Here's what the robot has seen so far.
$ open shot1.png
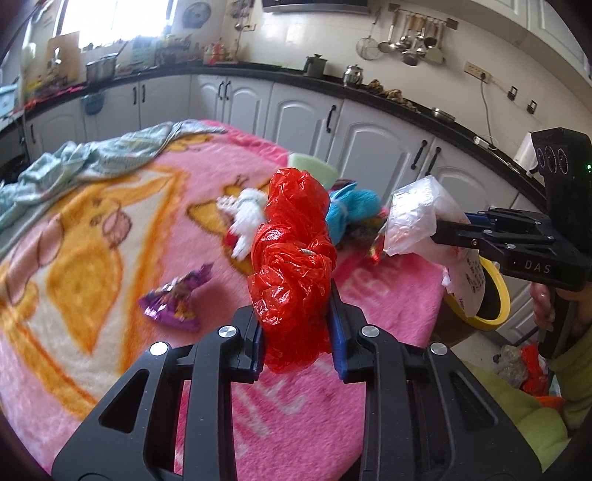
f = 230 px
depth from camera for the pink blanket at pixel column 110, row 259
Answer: Around 20.7 centimeters.
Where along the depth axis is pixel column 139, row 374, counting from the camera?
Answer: Around 5.1 centimeters.
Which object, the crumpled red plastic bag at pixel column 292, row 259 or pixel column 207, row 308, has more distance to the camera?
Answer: Pixel column 207, row 308.
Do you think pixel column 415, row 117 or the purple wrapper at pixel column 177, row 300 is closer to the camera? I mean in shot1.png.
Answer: The purple wrapper at pixel column 177, row 300.
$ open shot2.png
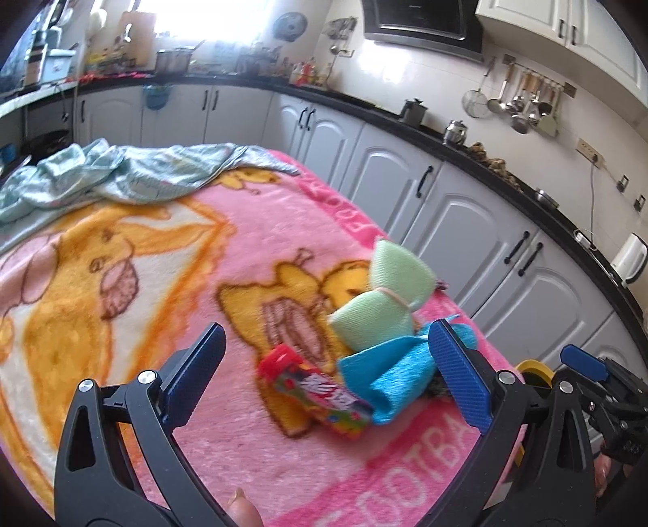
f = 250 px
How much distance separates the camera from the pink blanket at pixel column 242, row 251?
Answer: Around 29.2 centimeters.
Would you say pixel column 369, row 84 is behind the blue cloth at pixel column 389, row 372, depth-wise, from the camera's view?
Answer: Yes.
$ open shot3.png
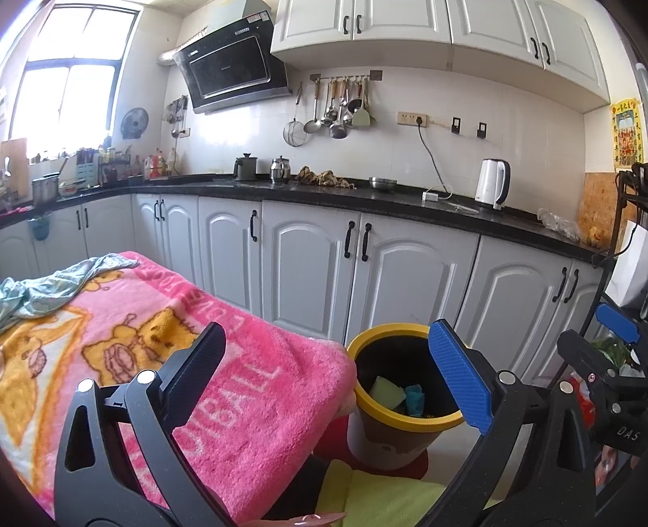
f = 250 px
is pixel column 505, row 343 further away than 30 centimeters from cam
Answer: Yes.
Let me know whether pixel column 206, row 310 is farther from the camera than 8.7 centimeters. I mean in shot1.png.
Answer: Yes.
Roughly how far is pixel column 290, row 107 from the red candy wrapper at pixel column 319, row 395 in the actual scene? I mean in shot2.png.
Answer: Around 150.8 centimeters.
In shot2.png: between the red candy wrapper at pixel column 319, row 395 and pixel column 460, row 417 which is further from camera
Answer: Pixel column 460, row 417.
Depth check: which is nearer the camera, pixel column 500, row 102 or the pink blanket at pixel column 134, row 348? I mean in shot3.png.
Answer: The pink blanket at pixel column 134, row 348.
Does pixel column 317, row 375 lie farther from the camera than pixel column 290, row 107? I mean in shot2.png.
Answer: No.
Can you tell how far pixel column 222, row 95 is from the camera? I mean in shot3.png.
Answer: Around 137.8 centimeters.
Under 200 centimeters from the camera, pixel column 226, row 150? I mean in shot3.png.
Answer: Yes.
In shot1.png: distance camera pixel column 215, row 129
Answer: Around 57.5 centimeters.
